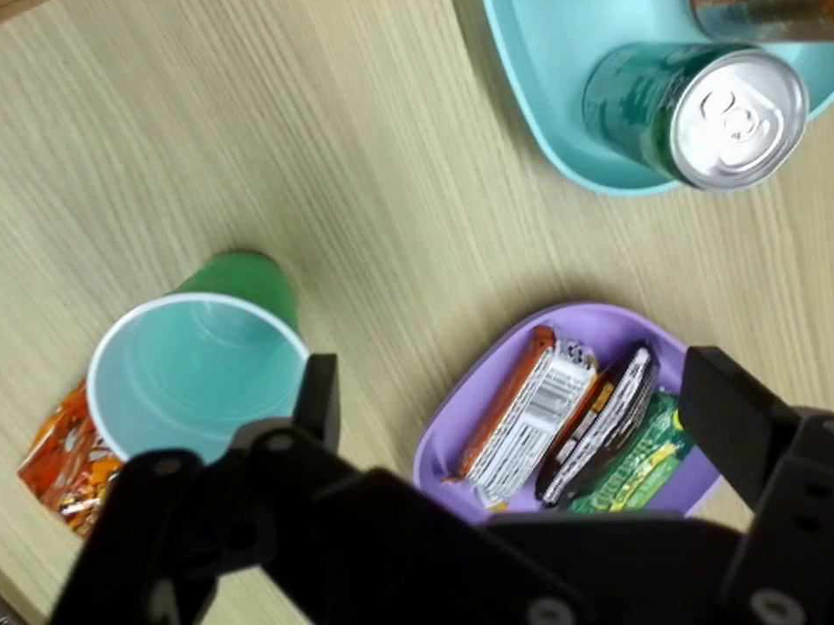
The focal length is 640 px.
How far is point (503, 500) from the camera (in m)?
0.408
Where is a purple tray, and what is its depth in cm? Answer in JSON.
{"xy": [608, 326], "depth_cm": 39.2}
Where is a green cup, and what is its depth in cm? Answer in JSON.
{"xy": [200, 357], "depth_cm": 34.9}
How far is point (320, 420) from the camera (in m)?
0.125
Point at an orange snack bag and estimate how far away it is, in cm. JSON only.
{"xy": [68, 469], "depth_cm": 35.1}
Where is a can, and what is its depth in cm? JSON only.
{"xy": [693, 106], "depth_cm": 24.6}
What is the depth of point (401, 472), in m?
0.422
